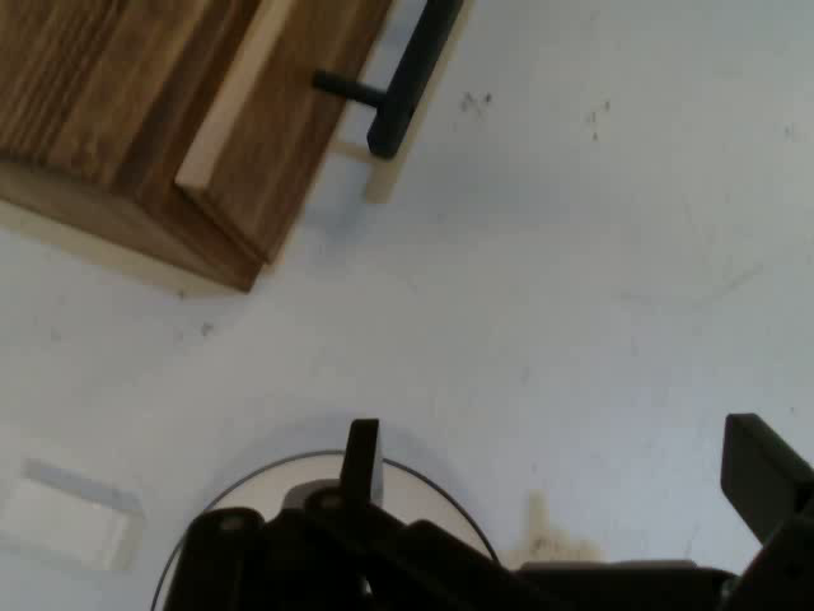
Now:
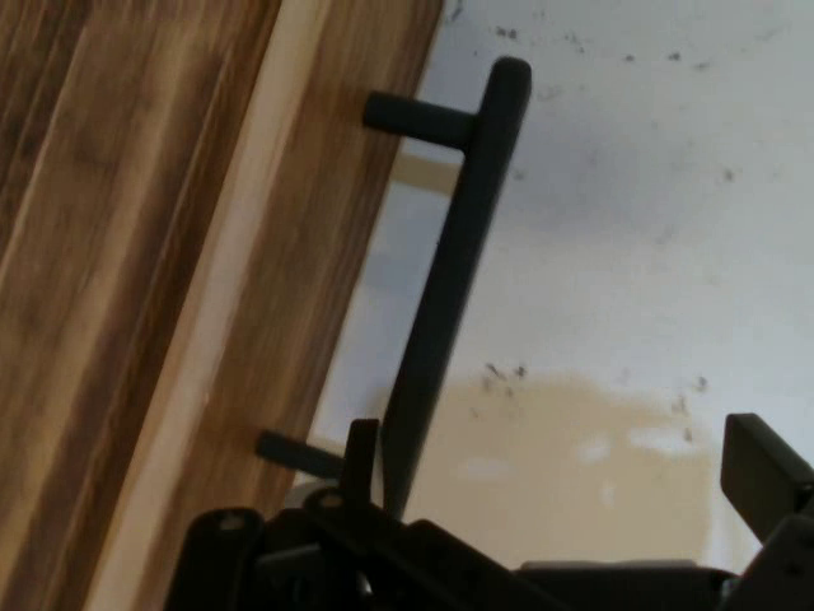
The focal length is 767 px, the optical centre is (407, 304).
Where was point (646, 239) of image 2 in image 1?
[580, 17]
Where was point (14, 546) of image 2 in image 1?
[179, 44]
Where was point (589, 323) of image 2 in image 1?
[537, 68]
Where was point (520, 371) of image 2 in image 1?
[488, 97]
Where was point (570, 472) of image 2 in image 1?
[516, 159]
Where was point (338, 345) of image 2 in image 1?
[360, 80]
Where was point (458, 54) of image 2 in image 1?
out of view
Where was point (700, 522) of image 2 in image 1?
[600, 188]
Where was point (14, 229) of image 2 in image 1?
out of view
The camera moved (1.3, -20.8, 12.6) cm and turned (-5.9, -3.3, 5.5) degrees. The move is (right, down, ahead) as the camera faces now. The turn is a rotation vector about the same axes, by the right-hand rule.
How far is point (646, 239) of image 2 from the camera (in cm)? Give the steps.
In image 1: (580, 17)
Lens distortion: small
With the camera's turn undone = (580, 17) rotated by (5.9, 3.3, -5.5) degrees = (602, -101)
Parallax in y = -101 - 239 = -340 px
Pixels from centre = -101 - 304 = -405 px
Depth = (focal length * move down - pixels from centre * move ahead) / parallax = (767 * (-20.8) - (-405) * 12.6) / (-340) = (-15953.6 - (-5103)) / (-340) = -10850.6 / (-340) = 31.9 cm
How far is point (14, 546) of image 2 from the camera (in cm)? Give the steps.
In image 1: (179, 44)
Lens distortion: small
With the camera's turn undone = (179, 44) rotated by (5.9, 3.3, -5.5) degrees = (190, -20)
Parallax in y = -20 - 546 = -566 px
Pixels from centre = -20 - 304 = -324 px
Depth = (focal length * move down - pixels from centre * move ahead) / parallax = (767 * (-20.8) - (-324) * 12.6) / (-566) = (-15953.6 - (-4082.4)) / (-566) = -11871.2 / (-566) = 21.0 cm
